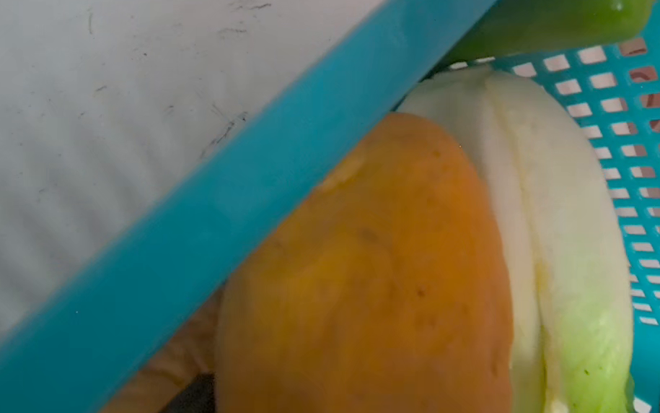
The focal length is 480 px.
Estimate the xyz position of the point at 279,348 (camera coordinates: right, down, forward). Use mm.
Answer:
(-7, 22, 92)

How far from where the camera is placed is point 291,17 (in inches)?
6.96

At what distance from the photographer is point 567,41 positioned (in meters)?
0.123

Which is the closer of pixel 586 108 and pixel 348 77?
pixel 348 77

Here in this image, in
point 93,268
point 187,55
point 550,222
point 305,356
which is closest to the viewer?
point 93,268

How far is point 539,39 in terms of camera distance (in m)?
0.127

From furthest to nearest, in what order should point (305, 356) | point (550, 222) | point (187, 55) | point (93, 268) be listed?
point (187, 55) → point (550, 222) → point (305, 356) → point (93, 268)

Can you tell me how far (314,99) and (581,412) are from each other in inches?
5.12

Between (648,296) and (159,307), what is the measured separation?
0.747ft

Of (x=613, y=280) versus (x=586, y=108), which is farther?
(x=586, y=108)

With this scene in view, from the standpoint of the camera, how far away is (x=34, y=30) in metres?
0.151

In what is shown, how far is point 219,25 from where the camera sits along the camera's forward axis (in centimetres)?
16.8

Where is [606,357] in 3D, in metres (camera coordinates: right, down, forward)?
(0.087, 0.044, 0.145)

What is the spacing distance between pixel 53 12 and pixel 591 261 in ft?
0.560

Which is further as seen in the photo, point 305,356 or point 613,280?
point 613,280

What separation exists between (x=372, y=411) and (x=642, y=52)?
0.415 feet

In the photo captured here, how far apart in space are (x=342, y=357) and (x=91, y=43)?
4.67 inches

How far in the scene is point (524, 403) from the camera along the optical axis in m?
0.127

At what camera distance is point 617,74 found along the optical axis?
144 mm

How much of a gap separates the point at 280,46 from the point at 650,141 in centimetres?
13.9

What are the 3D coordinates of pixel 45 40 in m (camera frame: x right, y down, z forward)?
(-0.077, -0.045, 0.152)

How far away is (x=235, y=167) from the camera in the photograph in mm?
71

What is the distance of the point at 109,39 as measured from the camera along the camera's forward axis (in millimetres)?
157
